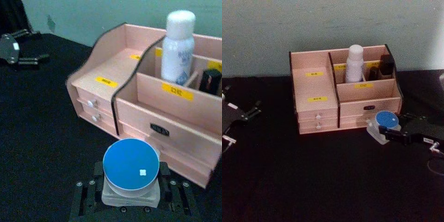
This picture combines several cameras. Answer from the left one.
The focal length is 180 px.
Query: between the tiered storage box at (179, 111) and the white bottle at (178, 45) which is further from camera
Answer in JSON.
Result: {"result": "tiered storage box"}
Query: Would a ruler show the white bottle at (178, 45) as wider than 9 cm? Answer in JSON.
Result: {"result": false}
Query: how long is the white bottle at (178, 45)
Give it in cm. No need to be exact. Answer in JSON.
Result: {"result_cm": 10}
